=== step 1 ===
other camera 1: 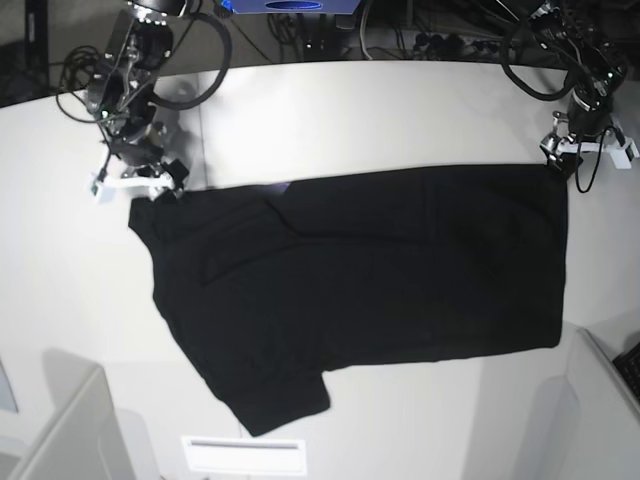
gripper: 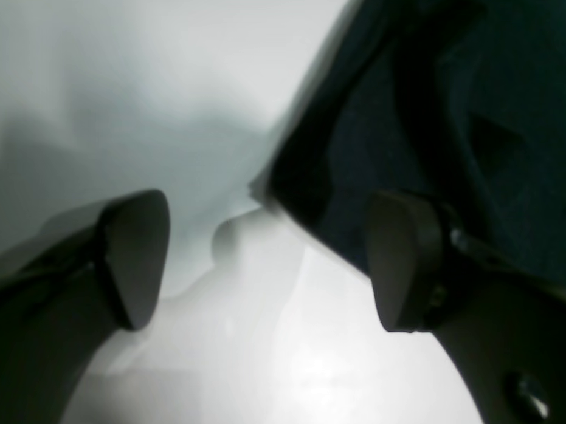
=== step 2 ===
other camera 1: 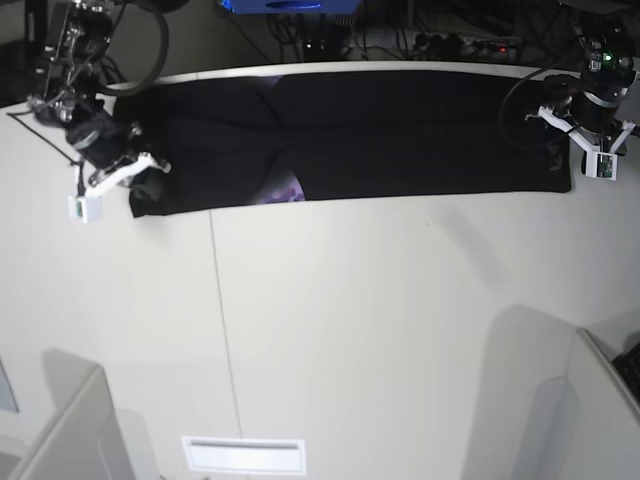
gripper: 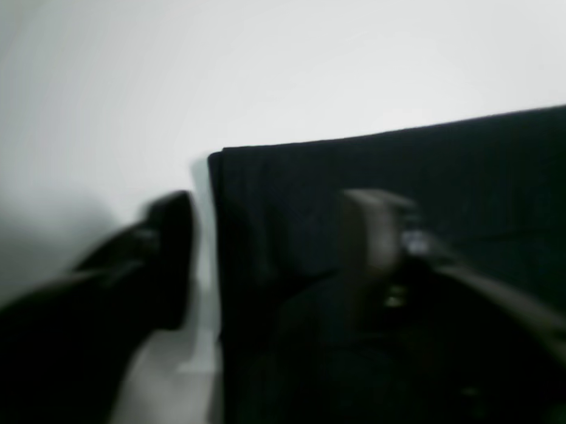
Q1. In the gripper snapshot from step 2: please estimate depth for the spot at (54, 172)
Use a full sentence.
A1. Along the camera's viewing axis, the spot at (54, 172) is 9.6in out.

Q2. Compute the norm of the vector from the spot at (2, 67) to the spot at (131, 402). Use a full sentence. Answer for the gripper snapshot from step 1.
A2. The direct distance between the spot at (2, 67) and the spot at (131, 402) works out to 5.4in.

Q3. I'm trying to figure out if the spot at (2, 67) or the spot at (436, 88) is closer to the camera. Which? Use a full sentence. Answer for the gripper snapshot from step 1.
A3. Of the two, the spot at (2, 67) and the spot at (436, 88), the one nearest the camera is the spot at (2, 67).

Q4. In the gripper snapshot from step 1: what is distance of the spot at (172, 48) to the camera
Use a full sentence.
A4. The spot at (172, 48) has a depth from the camera of 5.7in.

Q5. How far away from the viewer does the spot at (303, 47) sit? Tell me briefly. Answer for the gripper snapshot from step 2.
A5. The spot at (303, 47) is at a depth of 9.4in.

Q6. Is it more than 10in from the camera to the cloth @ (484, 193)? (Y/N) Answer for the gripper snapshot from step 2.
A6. N

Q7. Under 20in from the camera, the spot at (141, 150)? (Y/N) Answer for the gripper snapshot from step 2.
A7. Y

